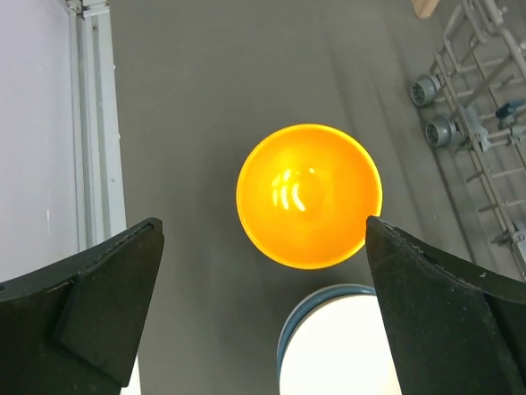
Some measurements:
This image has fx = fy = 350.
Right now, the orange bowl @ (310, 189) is 15.5 centimetres from the gripper tips.
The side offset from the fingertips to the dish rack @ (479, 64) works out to 23.3 centimetres to the right.
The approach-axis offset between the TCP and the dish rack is 25.7 centimetres.
